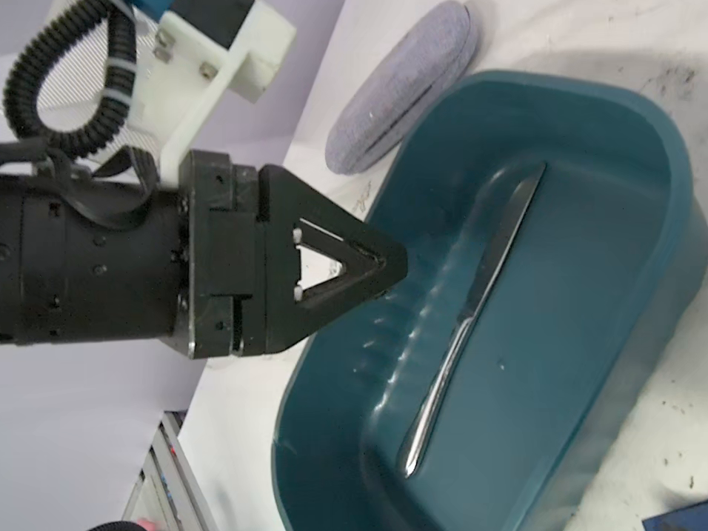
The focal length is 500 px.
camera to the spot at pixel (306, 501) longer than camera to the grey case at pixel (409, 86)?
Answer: No
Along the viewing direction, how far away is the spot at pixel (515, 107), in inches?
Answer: 9.8
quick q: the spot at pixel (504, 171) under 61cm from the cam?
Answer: Yes
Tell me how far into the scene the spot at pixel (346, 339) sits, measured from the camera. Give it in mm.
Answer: 305
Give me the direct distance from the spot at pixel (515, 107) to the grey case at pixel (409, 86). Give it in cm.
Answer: 12.6
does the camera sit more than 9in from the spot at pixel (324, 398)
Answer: Yes
